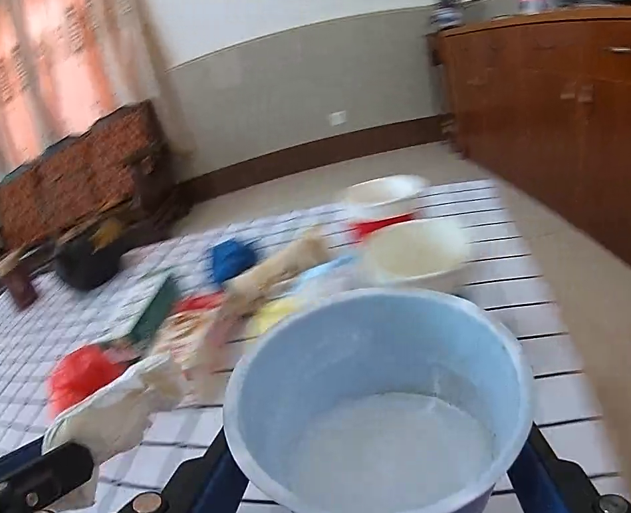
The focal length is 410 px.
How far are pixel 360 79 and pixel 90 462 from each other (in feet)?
8.965

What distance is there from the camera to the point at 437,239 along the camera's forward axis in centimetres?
24.7

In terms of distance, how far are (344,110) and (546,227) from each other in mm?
1716

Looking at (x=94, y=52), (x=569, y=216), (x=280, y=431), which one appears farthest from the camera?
(x=94, y=52)

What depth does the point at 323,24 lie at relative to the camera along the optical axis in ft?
7.731

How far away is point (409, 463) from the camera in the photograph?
4.47 inches

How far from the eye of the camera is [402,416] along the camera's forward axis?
13.2cm

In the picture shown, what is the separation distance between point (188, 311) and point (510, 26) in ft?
5.056

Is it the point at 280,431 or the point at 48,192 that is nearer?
the point at 280,431

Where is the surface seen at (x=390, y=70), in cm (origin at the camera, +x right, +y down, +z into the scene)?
(45.4, -125.6, 250.0)

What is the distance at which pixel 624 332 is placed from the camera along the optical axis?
753 millimetres

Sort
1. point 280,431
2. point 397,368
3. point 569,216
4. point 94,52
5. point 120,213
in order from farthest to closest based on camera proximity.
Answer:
point 94,52
point 120,213
point 569,216
point 397,368
point 280,431

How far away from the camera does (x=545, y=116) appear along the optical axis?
122.2cm

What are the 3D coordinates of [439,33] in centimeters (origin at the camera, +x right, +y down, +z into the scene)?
(64.1, -129.4, 200.5)

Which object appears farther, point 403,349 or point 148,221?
point 148,221

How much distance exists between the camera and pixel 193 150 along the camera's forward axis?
2.698 meters

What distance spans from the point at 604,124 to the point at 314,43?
1.976 metres

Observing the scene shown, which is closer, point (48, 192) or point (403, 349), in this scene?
point (403, 349)

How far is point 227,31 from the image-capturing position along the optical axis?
7.763ft

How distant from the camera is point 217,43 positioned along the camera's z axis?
2.397 metres

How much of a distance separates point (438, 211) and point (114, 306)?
45.0 cm

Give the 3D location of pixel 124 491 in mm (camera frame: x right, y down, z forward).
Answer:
(-140, 153, 226)

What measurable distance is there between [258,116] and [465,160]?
135.7cm
